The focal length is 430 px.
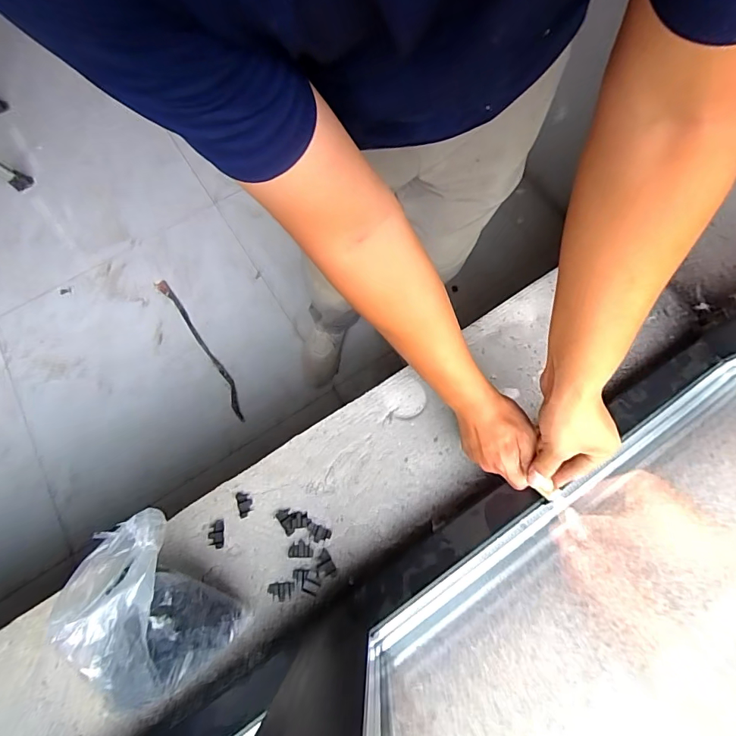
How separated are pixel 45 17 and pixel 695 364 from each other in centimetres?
72.3

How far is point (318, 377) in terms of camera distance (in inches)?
49.40

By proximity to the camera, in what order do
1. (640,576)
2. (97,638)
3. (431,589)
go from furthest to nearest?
(640,576) > (431,589) > (97,638)

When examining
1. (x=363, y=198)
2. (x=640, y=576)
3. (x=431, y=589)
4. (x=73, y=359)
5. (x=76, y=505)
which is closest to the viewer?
(x=363, y=198)

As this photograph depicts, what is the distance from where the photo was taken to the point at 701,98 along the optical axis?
0.798 ft

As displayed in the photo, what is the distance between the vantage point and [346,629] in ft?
1.589

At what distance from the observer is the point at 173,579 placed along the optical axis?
1.673 ft

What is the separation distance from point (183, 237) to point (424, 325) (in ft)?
4.253

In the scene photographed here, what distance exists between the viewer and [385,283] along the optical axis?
0.395 metres

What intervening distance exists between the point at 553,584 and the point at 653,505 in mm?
170

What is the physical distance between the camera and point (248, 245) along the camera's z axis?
4.661ft

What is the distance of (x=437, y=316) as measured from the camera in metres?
0.434

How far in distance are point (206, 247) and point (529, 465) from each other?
129.2 cm

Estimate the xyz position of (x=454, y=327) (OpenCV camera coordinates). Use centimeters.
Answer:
(9.2, -4.6, 46.0)

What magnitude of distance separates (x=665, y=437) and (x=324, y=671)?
1.555ft

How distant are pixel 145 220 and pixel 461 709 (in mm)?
1575

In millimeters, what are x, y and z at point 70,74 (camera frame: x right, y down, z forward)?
(-1156, -1145, 1563)

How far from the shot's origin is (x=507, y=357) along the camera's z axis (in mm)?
646

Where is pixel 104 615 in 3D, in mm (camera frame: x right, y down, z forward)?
(-246, 226, 414)

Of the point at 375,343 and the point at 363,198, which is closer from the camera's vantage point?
the point at 363,198

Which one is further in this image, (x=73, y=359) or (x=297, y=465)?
(x=73, y=359)

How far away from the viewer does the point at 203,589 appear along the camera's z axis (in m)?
0.515

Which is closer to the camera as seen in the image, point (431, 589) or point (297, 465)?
point (431, 589)
